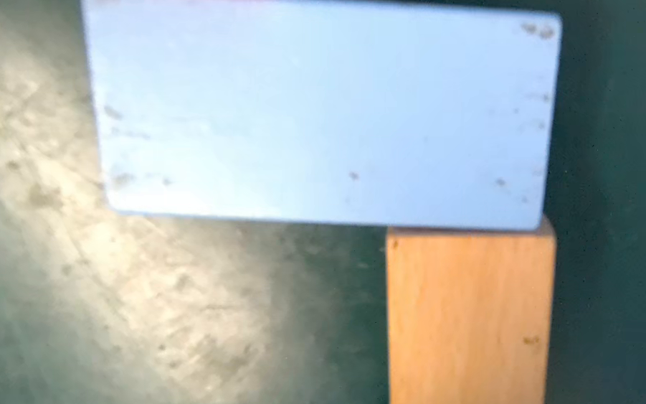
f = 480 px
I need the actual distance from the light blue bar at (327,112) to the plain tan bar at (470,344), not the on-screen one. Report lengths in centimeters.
Somewhere around 3.8 centimeters.

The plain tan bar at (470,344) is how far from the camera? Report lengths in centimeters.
Its depth is about 7.0 centimeters.

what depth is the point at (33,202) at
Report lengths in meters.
Looks like 0.095 meters.

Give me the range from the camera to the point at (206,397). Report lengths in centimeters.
Approximately 9.9 centimeters.

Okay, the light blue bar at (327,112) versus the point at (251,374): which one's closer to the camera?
Closer: the light blue bar at (327,112)

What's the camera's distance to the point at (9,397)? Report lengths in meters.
The camera is 0.105 meters from the point at (9,397).

